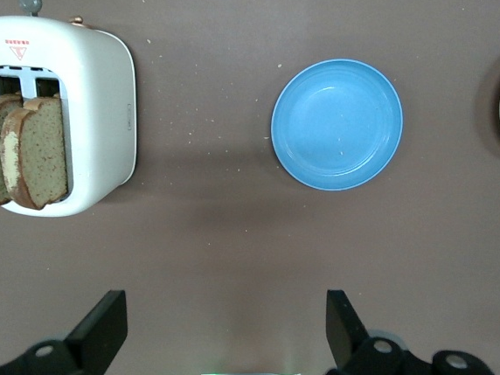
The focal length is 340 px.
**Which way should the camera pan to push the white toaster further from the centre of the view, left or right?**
right

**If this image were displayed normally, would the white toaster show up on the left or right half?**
left

